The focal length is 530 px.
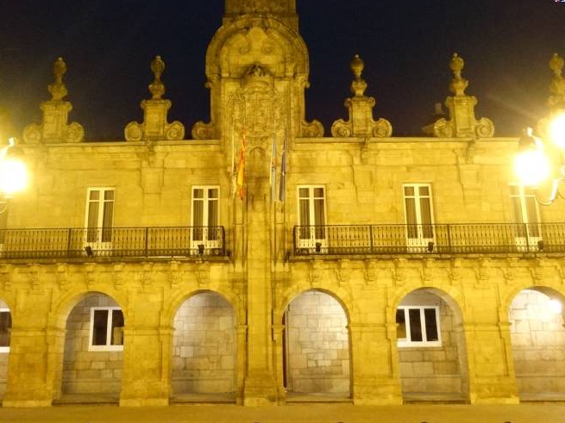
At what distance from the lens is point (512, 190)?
66.4 ft

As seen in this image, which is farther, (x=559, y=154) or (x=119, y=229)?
(x=119, y=229)

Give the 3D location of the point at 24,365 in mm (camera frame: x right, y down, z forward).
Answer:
(-8650, 5176, 17442)

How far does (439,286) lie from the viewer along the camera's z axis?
18.4 m

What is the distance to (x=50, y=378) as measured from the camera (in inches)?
683

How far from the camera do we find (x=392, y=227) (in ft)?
63.5

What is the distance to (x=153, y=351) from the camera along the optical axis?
17.7m

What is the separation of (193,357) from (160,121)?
9.11 meters

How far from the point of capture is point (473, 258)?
727 inches

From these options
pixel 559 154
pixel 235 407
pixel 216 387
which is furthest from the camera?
pixel 216 387

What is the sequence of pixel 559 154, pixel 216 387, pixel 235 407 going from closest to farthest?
pixel 559 154 < pixel 235 407 < pixel 216 387

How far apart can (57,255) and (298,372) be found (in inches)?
383

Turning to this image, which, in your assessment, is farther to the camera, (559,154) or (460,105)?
(460,105)

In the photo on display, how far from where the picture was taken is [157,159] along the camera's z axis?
65.3 feet

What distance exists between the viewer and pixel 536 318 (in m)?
20.6

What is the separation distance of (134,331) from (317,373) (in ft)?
22.9

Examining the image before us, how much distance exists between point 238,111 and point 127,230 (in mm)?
5944

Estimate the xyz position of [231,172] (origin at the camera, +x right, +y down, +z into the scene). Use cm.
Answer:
(-185, -140, 1920)

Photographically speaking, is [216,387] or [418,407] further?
[216,387]

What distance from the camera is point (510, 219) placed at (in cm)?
1977

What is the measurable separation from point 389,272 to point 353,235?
186 cm

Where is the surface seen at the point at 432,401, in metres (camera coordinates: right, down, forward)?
(4.91, 6.22, 17.51)

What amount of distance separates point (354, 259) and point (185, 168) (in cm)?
712
